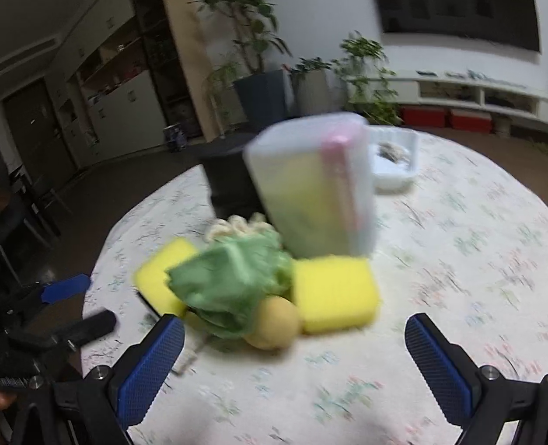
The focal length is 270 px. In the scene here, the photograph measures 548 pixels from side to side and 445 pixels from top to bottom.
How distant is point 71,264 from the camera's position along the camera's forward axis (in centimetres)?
143.4

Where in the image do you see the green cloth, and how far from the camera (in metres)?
(227,281), 0.147 metres

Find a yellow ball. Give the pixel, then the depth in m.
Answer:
(271, 322), 0.167 m

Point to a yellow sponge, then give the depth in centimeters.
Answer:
[335, 293], 18.1 centimeters

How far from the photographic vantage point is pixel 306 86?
5.785 feet

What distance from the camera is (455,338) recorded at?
0.155 metres

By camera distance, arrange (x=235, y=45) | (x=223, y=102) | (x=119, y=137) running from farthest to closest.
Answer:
(x=119, y=137)
(x=223, y=102)
(x=235, y=45)

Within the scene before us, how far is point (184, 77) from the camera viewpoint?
2.181 metres

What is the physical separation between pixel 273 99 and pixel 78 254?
6.088 ft

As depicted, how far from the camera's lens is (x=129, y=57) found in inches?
95.73

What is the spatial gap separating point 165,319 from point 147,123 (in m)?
3.250

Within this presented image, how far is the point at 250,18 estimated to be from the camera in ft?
5.842

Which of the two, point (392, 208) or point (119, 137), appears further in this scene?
point (119, 137)

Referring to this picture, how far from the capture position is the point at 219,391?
172 millimetres

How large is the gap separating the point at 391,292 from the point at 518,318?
0.402 ft

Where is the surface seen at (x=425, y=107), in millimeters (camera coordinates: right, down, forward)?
(1103, -883, 1636)

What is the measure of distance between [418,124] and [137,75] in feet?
9.318

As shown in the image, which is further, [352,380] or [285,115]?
[285,115]

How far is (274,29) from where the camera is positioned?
5.797ft

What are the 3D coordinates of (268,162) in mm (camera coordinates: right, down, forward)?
(-5, -50, 222)
